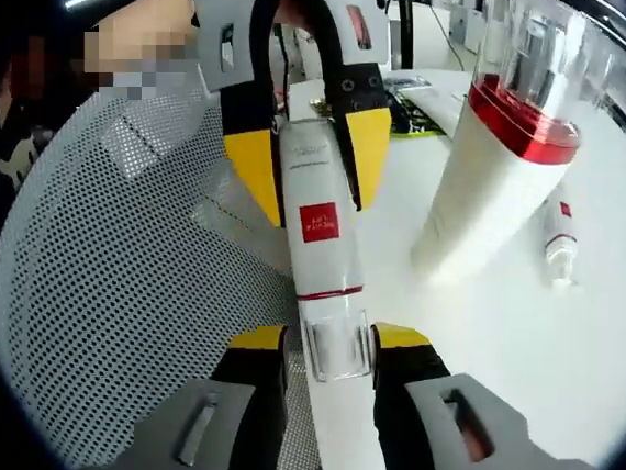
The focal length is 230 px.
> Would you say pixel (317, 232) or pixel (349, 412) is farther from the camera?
Pixel (349, 412)
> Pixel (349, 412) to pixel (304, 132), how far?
~160 mm
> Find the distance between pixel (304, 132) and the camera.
~98 mm
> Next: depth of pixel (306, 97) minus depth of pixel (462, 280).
~160 mm
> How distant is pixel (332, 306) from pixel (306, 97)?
~310 mm
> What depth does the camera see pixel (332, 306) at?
~89 mm
